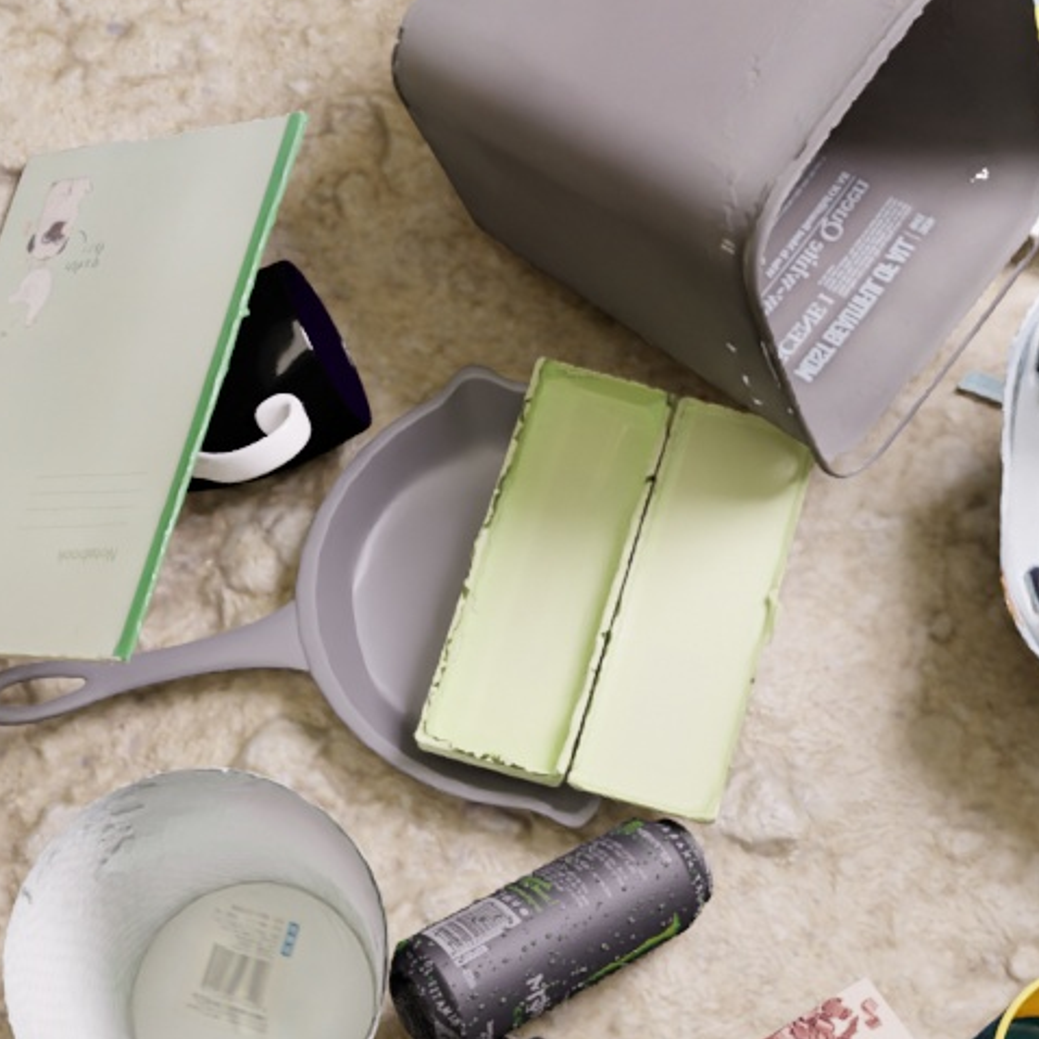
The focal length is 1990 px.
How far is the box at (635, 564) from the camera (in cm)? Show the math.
Endpoints: (664, 393), (552, 788)
True size ≈ 17.8 cm
Size in the image = √((664 − 552)² + (788 − 393)²) = 411 px
Distance = focal length × true size / size in the image = 1990 × 17.8 / 411 = 86.2 cm
